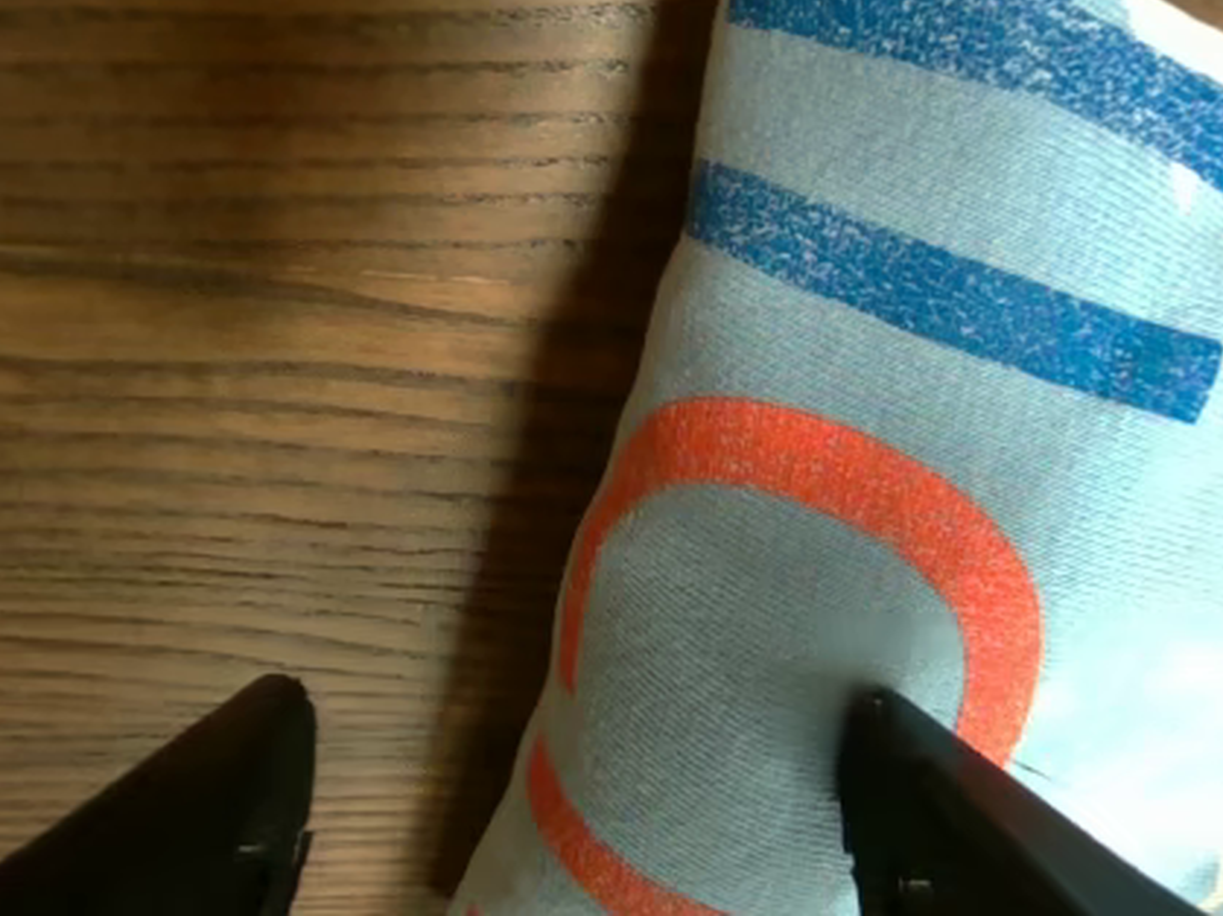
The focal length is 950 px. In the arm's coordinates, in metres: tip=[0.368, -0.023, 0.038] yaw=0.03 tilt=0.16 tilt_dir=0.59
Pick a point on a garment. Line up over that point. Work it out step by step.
Garment: at (1066, 462)
Going straight down, the gripper lands at: (571, 700)
Gap right in the picture ~ 0.050 m
Gap up in the picture ~ 0.026 m
Picture right, in the arm's axes = (cos(yaw), sin(yaw)) = (cos(0.03), sin(0.03)) = (1.000, 0.030)
Picture up, in the arm's axes = (-sin(yaw), cos(yaw)) = (-0.030, 1.000)
Move = gap right * picture right + gap up * picture up = 0.050 * (1.000, 0.030) + 0.026 * (-0.030, 1.000) = (0.049, 0.028) m
Goal = tip + move = (0.368, -0.023) + (0.049, 0.028) = (0.417, 0.005) m
Length of the move = sqrt(0.049**2 + 0.028**2) = 0.056 m
Lined up already (within 0.02 m)? 0.056 >= 0.02, so no
